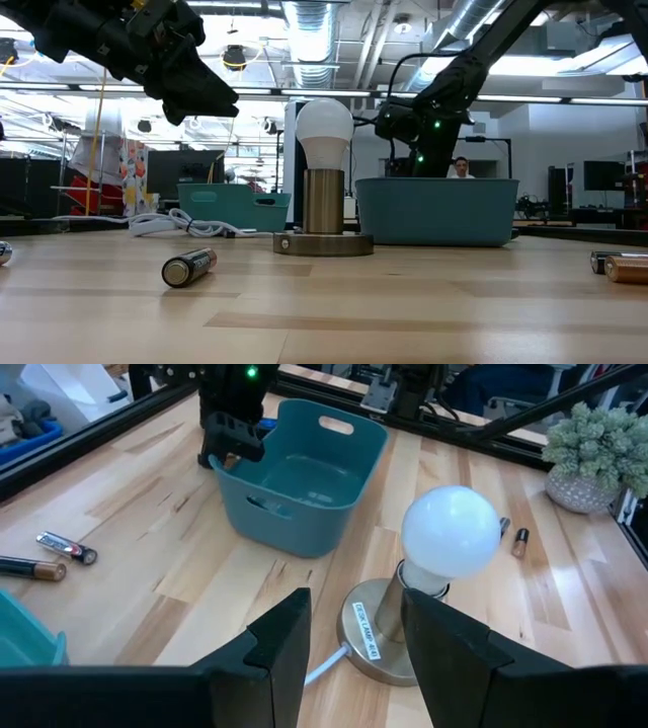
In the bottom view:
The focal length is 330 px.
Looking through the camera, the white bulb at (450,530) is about 18.6 cm away.
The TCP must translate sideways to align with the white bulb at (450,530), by 6.0 cm right.
